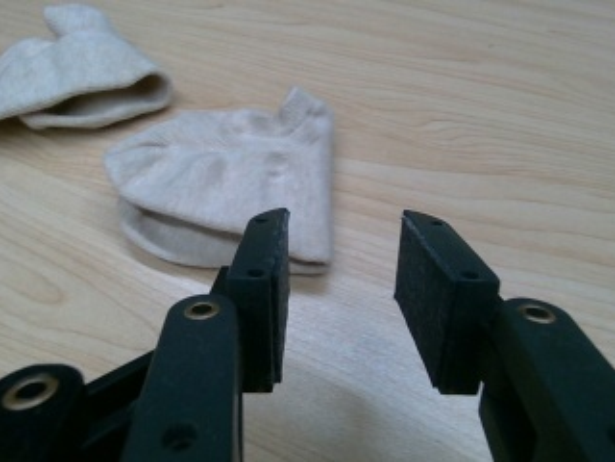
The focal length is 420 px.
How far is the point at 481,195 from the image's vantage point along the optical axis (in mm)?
185

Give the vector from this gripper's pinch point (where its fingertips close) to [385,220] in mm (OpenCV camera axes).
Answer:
(23, -11, 61)

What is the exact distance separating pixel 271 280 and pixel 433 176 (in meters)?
0.14

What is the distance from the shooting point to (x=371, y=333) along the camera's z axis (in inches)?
5.60

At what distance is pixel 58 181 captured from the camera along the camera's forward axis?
0.18 meters

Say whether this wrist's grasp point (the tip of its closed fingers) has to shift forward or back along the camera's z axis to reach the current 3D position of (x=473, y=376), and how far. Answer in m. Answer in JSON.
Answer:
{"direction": "back", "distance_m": 0.035}

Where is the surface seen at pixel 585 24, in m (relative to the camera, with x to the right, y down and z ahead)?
(0.196, -0.146, 0.291)

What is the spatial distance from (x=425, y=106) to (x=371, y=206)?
0.08 m

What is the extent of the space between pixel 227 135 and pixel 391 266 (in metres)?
0.09

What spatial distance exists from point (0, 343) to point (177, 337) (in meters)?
0.11

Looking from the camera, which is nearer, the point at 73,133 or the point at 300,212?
the point at 300,212

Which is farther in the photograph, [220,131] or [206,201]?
[220,131]

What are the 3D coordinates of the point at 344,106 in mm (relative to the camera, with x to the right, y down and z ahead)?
(20, -66, 221)

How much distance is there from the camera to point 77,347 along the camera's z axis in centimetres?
13.6

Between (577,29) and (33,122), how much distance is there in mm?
337

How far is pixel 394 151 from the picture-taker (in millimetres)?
201

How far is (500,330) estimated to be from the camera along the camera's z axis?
0.07 metres

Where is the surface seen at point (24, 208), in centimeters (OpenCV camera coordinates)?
(-11.7, -0.9, 17.3)

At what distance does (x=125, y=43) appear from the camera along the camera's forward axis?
0.21 m

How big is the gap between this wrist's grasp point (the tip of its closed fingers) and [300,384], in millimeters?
47

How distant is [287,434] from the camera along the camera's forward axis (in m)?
0.12

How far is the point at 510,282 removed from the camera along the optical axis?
15.7cm

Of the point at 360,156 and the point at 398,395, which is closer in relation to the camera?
the point at 398,395

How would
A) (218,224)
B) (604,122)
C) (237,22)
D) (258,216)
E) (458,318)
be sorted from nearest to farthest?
(458,318) → (258,216) → (218,224) → (604,122) → (237,22)

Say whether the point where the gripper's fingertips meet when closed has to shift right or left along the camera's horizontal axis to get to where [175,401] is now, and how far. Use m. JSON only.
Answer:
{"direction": "left", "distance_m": 0.026}

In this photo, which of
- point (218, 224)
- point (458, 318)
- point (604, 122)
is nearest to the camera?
point (458, 318)

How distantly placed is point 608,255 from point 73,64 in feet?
0.81
